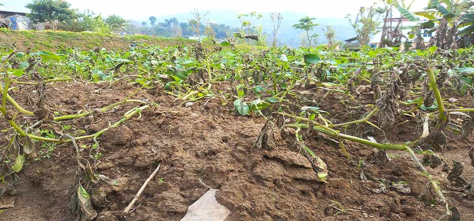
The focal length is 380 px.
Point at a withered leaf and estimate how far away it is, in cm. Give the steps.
Pixel: (267, 136)
Endpoints: (260, 148), (274, 124)
Size in the image = √((274 - 260)² + (148 - 124)²) = 28 px
True size ≈ 5.7 cm
Depth = focal length · true size / size in the image = 380 · 5.7 / 28 = 77.4 cm
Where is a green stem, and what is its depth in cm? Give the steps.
Pixel: (91, 112)
Endpoints: (53, 119), (144, 102)
Size in the image = √((144 - 53)² + (119 - 102)²) = 93 px
True size ≈ 21.1 cm
Depth = focal length · true size / size in the image = 380 · 21.1 / 93 = 86.2 cm
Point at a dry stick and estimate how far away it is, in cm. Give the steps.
Pixel: (140, 190)
Endpoints: (125, 213), (160, 163)
Size in the image = √((160 - 125)² + (213 - 163)²) = 61 px
True size ≈ 12.1 cm
Depth = focal length · true size / size in the image = 380 · 12.1 / 61 = 75.4 cm
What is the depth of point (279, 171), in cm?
76.4
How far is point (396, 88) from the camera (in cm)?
76.2
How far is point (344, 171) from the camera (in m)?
0.78
